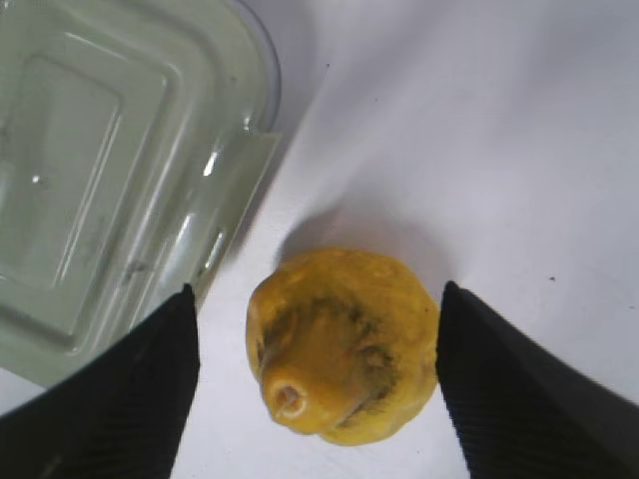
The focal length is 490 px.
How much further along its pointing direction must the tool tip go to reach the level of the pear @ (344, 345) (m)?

Close to 0.03 m.

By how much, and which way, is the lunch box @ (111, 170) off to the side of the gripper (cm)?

Close to 9 cm to the left.

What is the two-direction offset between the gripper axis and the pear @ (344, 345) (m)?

It's 0.01 m to the right and 0.03 m down in the gripper's frame.

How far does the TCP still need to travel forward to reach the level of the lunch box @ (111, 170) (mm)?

That'd be 104 mm.

